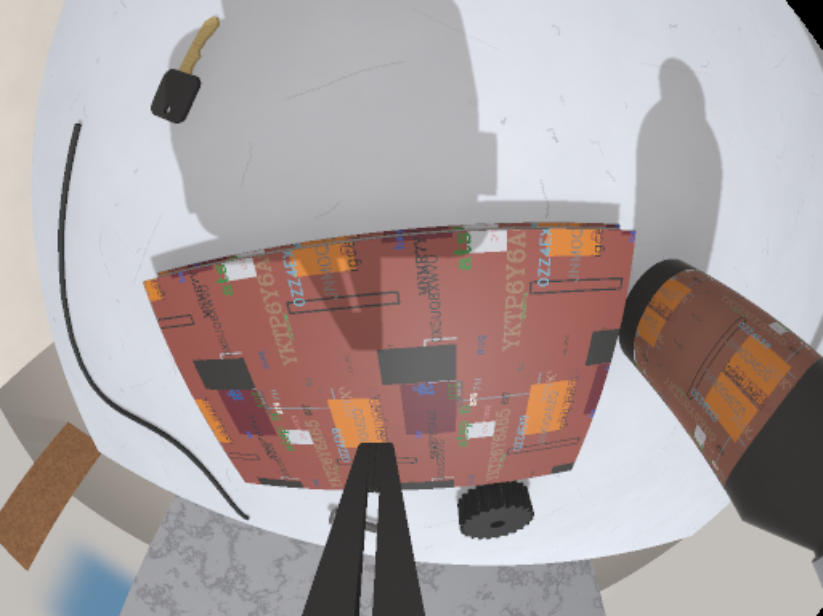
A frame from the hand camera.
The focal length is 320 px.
1. Must the jaws be moved left so they line up with the bottle seen at column 711, row 393?
No
2. Which side would I find the gear seen at column 494, row 507 on relative to my fingers, left or right?
Right
3. how much to nudge the hand left or right for the book seen at column 403, row 350
Right 0.9 centimetres
4. For the TCP to reach the key seen at column 182, row 81, what translation is needed in the TCP frame?
Left 8.2 centimetres, up 13.9 centimetres and forward 4.2 centimetres
5. How far does the hand need to go straight ahead to be even with point column 172, row 483?
5.5 centimetres
6. In the tool frame, where vertically is the book seen at column 403, row 350 compared with the gripper's line of pointing?
Up 2.1 centimetres
7. Sideways and up-down adjustment to point the claw at point column 270, row 97?
Left 4.1 centimetres and up 12.2 centimetres
